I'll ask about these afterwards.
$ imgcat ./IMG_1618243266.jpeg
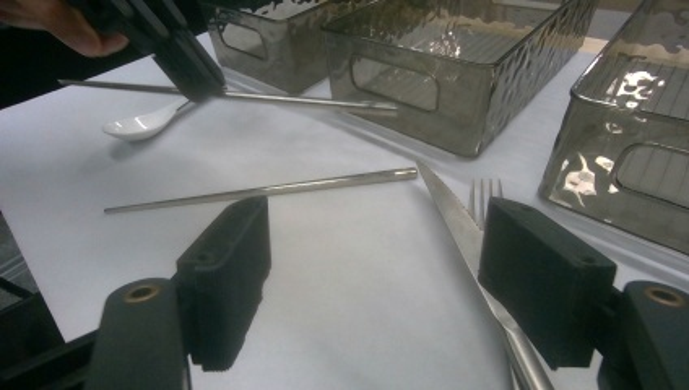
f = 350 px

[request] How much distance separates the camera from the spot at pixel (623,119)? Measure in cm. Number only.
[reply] 17.5
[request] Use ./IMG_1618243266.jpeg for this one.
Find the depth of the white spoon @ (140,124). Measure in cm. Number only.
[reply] 33.9
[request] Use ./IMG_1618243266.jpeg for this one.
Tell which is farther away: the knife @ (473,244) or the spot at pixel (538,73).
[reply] spot at pixel (538,73)
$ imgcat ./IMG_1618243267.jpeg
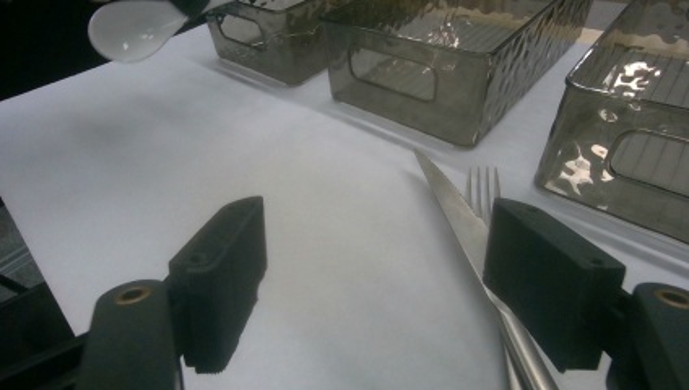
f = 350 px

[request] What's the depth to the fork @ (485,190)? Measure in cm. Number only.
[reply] 24.3
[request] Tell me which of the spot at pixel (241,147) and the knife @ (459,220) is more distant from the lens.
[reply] spot at pixel (241,147)
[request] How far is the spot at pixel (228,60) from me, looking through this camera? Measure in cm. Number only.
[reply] 43.4
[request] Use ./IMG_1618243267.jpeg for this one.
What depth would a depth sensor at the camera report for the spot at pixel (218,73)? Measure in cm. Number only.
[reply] 41.4
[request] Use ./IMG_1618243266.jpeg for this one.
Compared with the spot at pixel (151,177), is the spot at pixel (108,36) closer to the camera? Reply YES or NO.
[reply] YES.
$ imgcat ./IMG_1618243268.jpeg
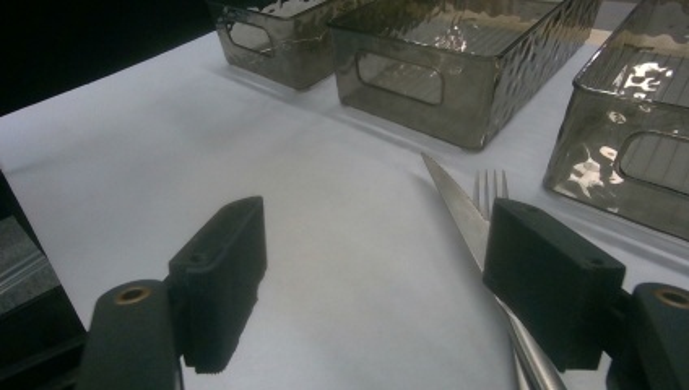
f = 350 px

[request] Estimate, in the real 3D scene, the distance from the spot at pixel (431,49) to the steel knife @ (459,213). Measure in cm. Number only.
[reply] 11.5
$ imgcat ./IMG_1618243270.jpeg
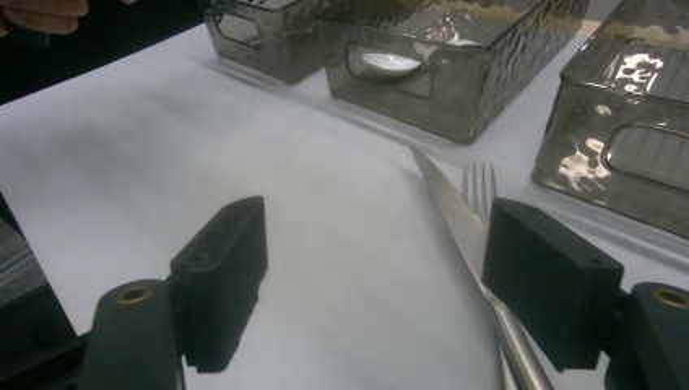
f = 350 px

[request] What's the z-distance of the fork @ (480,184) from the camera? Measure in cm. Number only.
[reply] 24.5
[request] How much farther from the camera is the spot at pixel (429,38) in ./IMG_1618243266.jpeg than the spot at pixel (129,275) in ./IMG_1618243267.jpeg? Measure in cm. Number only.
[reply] 20.4
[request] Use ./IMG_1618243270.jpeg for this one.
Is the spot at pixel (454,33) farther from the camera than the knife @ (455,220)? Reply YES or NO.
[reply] YES.
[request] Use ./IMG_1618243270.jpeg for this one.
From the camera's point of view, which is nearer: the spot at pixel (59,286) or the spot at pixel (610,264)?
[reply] spot at pixel (610,264)
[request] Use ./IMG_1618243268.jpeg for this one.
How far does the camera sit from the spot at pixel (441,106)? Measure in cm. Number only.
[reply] 26.7
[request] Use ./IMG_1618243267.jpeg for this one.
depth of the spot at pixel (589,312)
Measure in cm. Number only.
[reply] 7.0
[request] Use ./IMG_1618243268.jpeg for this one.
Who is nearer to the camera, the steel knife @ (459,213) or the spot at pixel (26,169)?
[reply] steel knife @ (459,213)
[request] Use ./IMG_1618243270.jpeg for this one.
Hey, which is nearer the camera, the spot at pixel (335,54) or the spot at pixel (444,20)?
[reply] spot at pixel (335,54)
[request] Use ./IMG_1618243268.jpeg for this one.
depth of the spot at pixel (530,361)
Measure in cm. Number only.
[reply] 16.1
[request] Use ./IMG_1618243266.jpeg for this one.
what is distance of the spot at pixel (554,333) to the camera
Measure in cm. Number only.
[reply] 7.3
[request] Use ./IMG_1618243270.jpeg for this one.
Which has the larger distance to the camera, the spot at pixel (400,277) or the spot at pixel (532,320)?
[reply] spot at pixel (400,277)
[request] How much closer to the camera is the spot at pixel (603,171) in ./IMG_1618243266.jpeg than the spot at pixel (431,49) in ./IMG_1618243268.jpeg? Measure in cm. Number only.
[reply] 4.6
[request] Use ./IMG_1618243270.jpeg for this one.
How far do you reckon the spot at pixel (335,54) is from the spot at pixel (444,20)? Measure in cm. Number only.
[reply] 21.5
